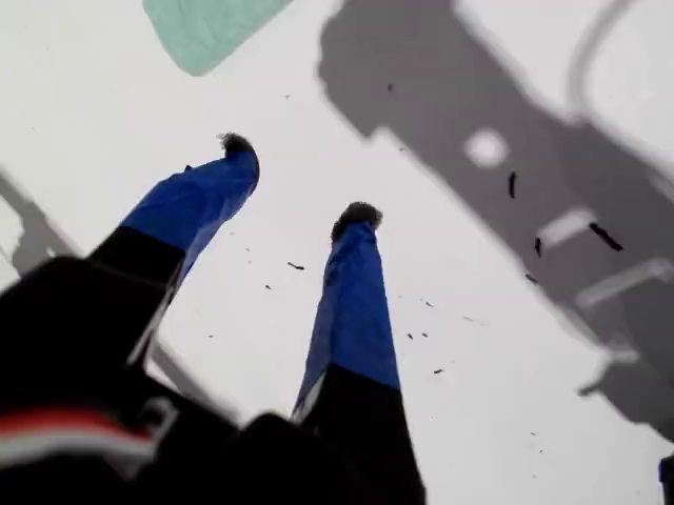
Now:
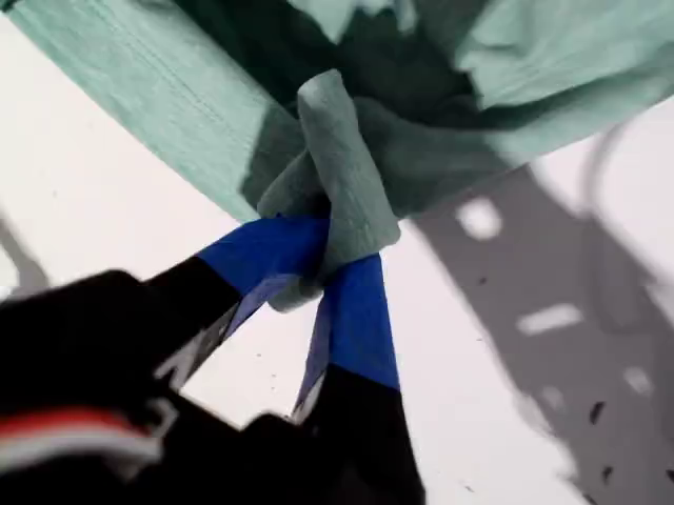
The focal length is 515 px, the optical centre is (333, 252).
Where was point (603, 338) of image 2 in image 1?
[497, 86]
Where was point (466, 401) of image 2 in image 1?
[404, 209]
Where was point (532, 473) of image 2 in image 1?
[477, 268]
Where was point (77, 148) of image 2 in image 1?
[40, 67]
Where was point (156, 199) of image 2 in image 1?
[111, 94]
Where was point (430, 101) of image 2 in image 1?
out of view
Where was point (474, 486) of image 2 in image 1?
[433, 303]
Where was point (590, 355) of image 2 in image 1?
[491, 110]
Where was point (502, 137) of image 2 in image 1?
out of view
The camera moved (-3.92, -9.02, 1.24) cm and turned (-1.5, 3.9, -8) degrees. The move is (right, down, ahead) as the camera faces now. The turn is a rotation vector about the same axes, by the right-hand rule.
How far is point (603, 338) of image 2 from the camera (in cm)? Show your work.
In image 1: (497, 86)
Lens distortion: small
With the camera's turn undone = (497, 86) rotated by (1.5, -3.9, 8) degrees = (482, 96)
Shift in y = 96 - 338 = -242 px
Pixels from centre = 96 - 252 = -156 px
Depth = (focal length * move down - pixels from centre * move ahead) / shift = (515 * (-9.02) - (-156) * 1.24) / (-242) = (-4645.3 - (-193.44)) / (-242) = -4451.86 / (-242) = 18.4 cm
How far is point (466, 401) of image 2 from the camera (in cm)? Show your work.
In image 1: (404, 209)
Lens distortion: small
With the camera's turn undone = (404, 209) rotated by (1.5, -3.9, 8) degrees = (375, 204)
Shift in y = 204 - 401 = -197 px
Pixels from centre = 204 - 252 = -48 px
Depth = (focal length * move down - pixels from centre * move ahead) / shift = (515 * (-9.02) - (-48) * 1.24) / (-197) = (-4645.3 - (-59.52)) / (-197) = -4585.78 / (-197) = 23.3 cm
